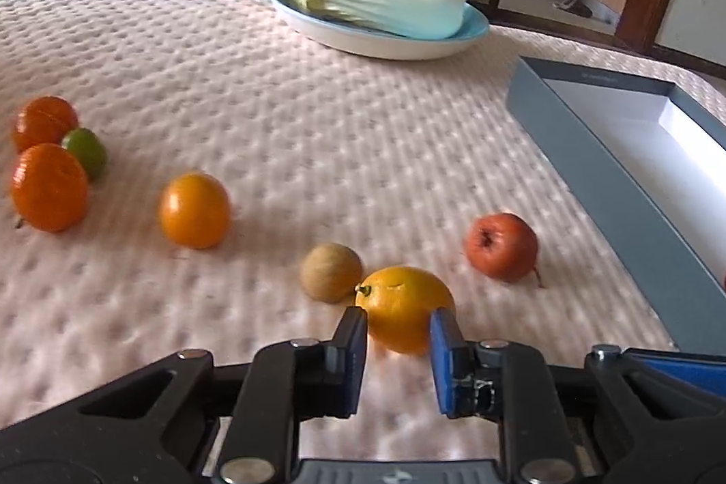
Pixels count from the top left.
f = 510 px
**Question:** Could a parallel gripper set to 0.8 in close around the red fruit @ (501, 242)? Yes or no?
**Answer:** No.

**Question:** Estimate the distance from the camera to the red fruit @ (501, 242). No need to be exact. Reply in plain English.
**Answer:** From where the picture was taken, the red fruit @ (501, 242) is about 9 in away.

